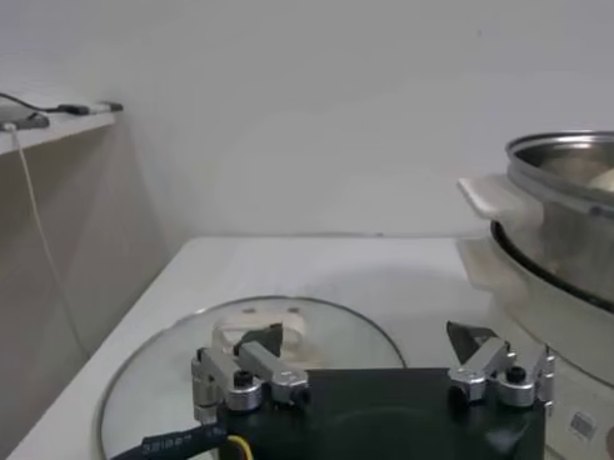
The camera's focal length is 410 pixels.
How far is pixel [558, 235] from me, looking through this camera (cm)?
Depth: 26.1 centimetres.
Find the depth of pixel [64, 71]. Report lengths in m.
Pixel [64, 71] sits about 0.657 metres away.
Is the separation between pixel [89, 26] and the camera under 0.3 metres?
no
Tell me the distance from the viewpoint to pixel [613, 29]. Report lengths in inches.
It's 21.6 inches away.
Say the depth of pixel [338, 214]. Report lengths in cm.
70.1 centimetres or so.
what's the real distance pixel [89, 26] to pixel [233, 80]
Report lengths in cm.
Somewhere around 21.7 centimetres.
